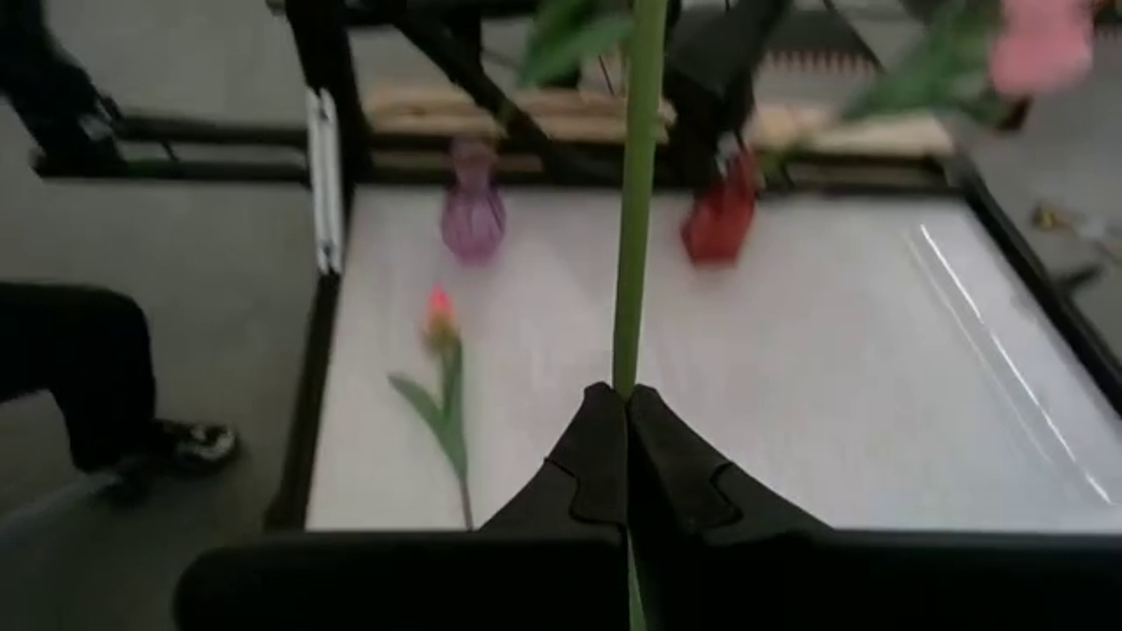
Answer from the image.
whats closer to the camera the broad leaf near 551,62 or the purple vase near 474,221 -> the broad leaf
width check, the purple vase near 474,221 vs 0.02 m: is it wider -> yep
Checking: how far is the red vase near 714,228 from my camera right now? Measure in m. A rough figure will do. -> 0.55 m
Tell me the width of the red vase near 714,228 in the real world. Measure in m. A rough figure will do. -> 0.06 m
